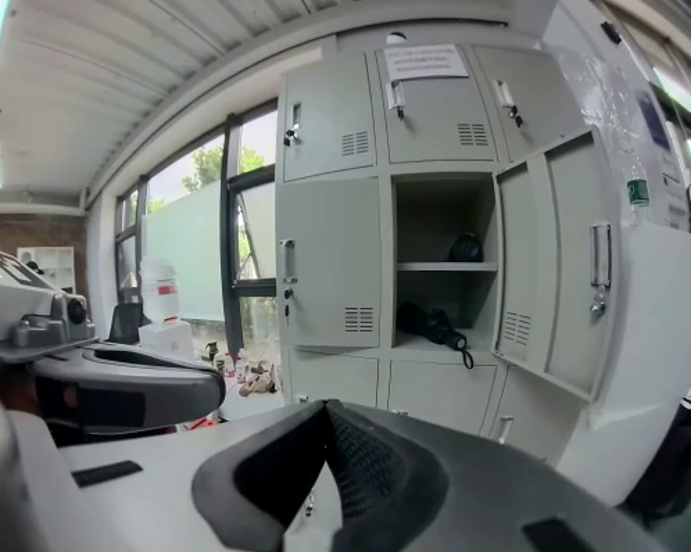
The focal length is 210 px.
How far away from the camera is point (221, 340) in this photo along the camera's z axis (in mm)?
1485

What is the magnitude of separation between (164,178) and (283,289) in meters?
2.437

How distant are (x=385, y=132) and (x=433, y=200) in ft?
0.960

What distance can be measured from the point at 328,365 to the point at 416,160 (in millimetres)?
559

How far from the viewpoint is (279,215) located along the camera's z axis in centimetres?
49.9

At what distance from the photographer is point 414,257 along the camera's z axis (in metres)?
0.821

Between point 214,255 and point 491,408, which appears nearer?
point 491,408

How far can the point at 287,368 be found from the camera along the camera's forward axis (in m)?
0.557

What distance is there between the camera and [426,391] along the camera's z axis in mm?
457

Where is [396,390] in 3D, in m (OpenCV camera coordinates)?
(0.131, 0.285, 0.477)

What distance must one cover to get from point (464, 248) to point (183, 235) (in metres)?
2.086

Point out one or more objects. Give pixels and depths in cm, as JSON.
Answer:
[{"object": "umbrella", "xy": [430, 323], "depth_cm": 52.8}]

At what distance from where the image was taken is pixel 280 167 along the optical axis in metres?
0.551

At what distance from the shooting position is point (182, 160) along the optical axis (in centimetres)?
163.0

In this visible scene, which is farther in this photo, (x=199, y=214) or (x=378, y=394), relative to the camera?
(x=199, y=214)

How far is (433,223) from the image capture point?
798mm

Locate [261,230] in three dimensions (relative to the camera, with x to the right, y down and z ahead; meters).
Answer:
(-0.602, -0.334, 1.439)

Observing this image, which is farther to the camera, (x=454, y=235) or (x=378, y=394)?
(x=454, y=235)
